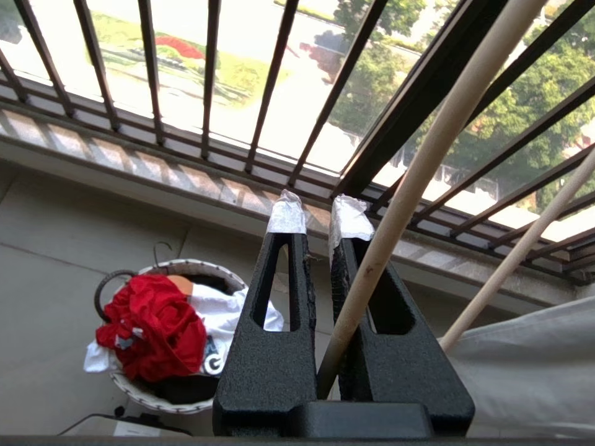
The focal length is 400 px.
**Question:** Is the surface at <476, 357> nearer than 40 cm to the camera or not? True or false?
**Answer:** false

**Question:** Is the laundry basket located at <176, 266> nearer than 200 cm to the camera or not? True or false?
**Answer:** true

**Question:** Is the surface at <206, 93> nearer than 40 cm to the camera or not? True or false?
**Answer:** false

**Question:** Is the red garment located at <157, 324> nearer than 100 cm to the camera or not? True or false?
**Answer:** true

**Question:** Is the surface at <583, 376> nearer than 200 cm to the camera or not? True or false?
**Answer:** true

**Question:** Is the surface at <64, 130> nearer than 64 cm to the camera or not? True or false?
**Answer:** false

